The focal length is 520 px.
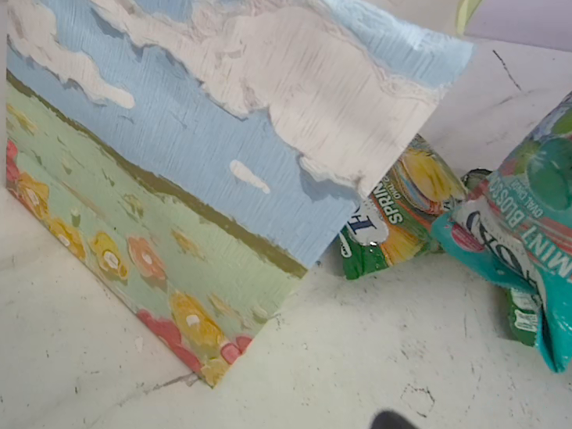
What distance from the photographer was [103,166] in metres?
0.29

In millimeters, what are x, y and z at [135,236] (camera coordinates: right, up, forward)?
(-92, -14, 320)

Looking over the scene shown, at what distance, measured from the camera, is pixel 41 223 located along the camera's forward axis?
38.1 centimetres

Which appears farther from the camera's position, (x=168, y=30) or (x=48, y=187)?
(x=48, y=187)

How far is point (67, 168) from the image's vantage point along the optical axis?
0.32m

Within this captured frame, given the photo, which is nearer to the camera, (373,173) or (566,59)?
(373,173)

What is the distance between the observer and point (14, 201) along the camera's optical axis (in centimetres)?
38.0

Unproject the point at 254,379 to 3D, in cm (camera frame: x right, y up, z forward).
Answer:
(-2.7, -10.6, 39.6)

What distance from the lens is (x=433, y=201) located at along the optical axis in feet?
1.66

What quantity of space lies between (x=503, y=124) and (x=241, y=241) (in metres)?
0.50

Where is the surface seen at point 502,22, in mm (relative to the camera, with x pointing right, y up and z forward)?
(274, 248, 825)

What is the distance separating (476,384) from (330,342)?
0.11 m

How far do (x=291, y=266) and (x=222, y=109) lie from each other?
0.08m

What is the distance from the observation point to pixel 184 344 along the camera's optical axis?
362 mm

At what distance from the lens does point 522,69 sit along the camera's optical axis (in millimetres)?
786

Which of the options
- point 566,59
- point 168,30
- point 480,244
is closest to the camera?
point 168,30

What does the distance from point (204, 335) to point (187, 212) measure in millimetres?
95

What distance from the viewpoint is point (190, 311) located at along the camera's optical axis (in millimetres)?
335

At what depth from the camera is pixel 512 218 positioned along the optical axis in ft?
1.19

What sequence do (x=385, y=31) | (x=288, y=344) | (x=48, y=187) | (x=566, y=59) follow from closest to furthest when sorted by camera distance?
(x=385, y=31) → (x=48, y=187) → (x=288, y=344) → (x=566, y=59)

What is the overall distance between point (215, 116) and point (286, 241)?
0.214 ft

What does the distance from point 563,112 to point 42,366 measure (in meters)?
0.34

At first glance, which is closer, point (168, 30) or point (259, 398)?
point (168, 30)
